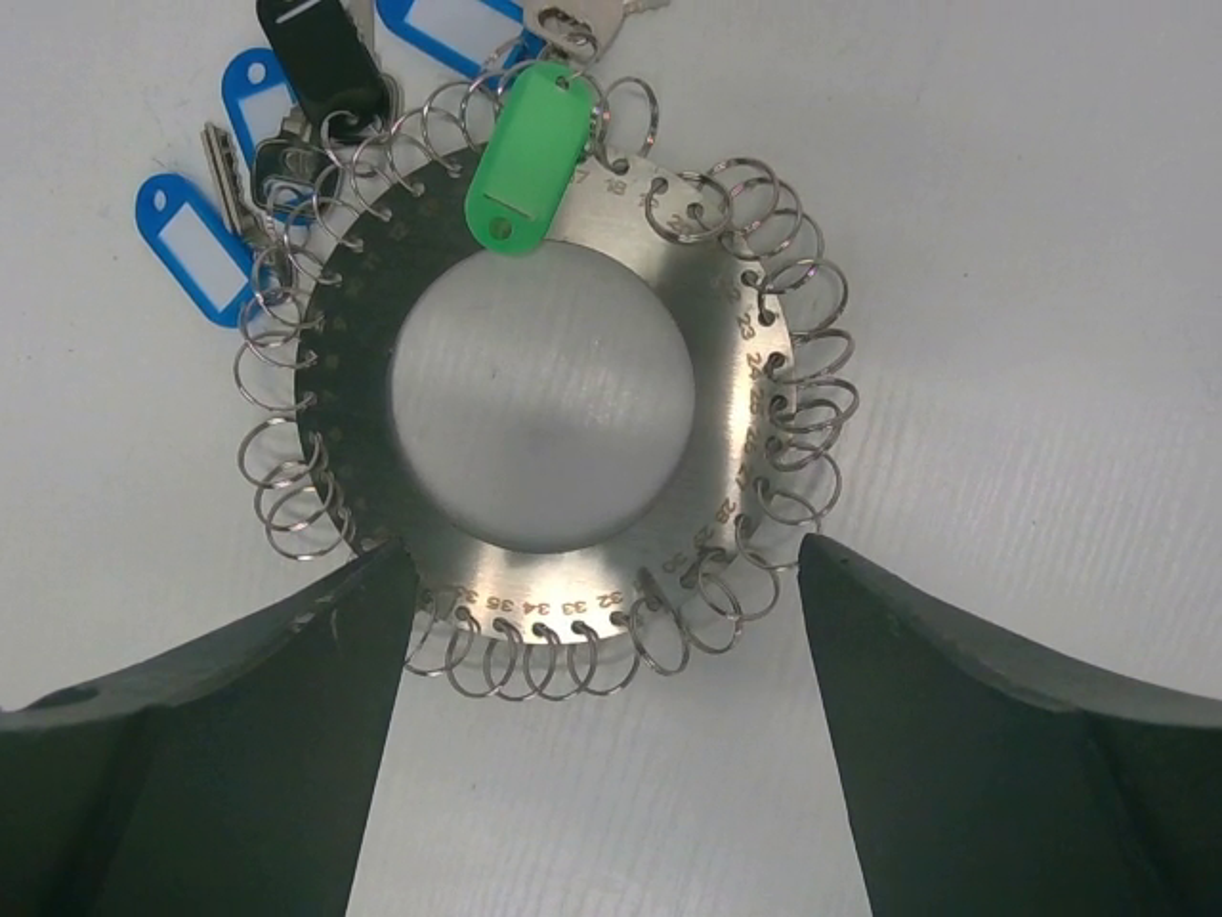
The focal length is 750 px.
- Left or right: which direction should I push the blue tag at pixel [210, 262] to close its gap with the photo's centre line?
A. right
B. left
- A. right
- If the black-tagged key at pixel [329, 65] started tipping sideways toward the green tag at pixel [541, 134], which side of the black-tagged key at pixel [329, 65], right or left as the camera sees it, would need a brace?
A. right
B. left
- A. right
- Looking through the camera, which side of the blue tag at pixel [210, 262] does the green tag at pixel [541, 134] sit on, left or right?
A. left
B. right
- B. right
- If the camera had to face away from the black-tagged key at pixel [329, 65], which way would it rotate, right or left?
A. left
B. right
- B. right
